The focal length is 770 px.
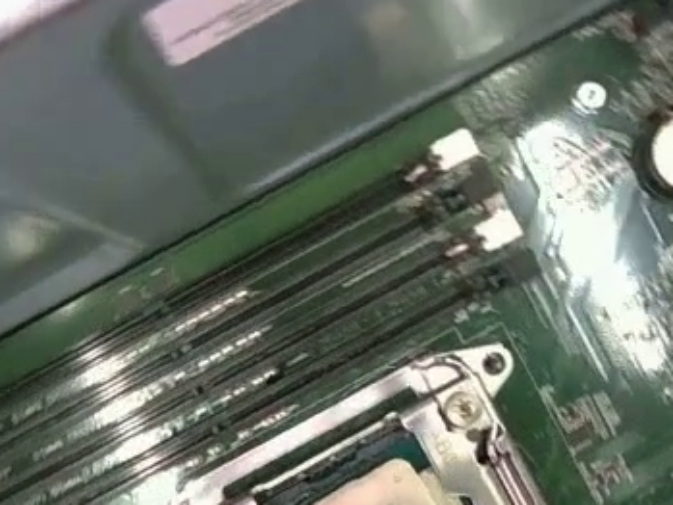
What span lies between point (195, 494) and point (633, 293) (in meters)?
0.119

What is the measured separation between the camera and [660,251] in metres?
0.192

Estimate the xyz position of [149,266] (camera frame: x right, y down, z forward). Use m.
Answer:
(-0.045, 0.004, 0.185)

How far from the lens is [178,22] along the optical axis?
0.254ft

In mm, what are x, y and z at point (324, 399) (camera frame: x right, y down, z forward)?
(-3, 36, 185)

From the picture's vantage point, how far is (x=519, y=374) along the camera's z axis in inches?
7.42

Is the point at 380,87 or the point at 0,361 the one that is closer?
the point at 380,87

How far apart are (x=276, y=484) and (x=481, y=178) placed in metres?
0.086

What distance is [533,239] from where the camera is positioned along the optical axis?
0.191 m

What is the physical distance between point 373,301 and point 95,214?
75 mm

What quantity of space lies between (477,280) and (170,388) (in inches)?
3.09

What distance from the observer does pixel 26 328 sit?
182 mm

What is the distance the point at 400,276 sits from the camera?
0.610ft

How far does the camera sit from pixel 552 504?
0.187 metres

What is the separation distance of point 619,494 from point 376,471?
2.47 inches

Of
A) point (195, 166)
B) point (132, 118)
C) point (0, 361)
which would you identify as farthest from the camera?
point (0, 361)

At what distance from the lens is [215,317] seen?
184 mm

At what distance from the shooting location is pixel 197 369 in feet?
0.603

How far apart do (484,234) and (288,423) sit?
0.213 feet

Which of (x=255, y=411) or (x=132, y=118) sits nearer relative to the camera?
(x=132, y=118)

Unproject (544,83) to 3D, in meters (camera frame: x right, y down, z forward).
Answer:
(0.051, -0.041, 0.193)

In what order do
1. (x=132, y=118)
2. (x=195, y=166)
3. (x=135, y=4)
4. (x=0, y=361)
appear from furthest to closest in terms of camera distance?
(x=0, y=361), (x=195, y=166), (x=132, y=118), (x=135, y=4)

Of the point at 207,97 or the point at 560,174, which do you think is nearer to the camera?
the point at 207,97
